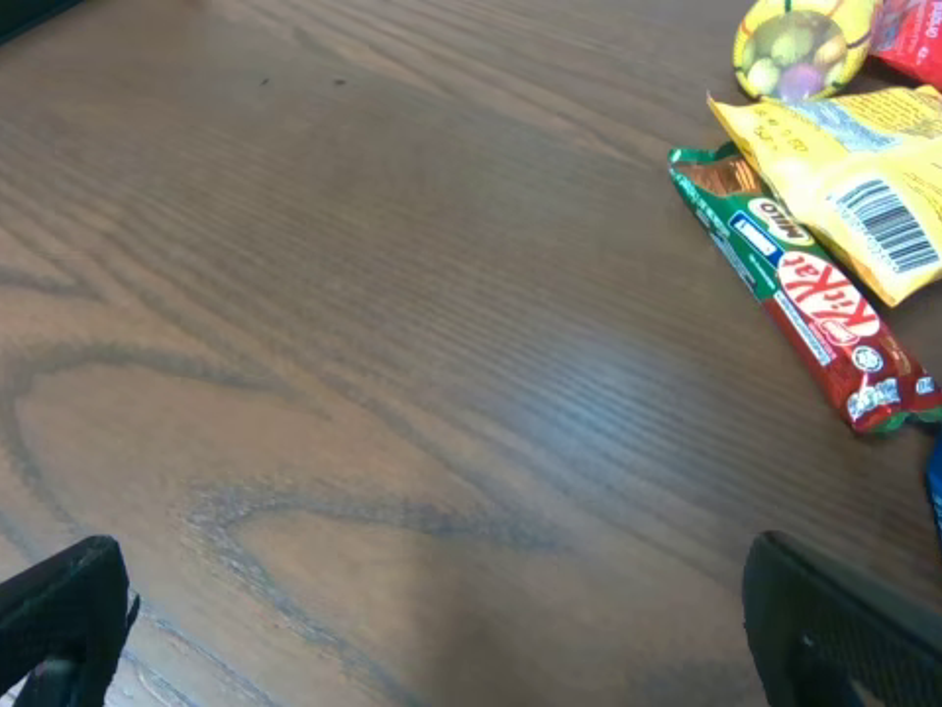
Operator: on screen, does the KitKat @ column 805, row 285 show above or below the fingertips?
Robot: Above.
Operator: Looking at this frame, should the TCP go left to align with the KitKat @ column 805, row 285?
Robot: No.
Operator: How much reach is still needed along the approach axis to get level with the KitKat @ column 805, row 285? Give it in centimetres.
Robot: 14.4
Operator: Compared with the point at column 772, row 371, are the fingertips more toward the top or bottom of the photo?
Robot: Bottom.
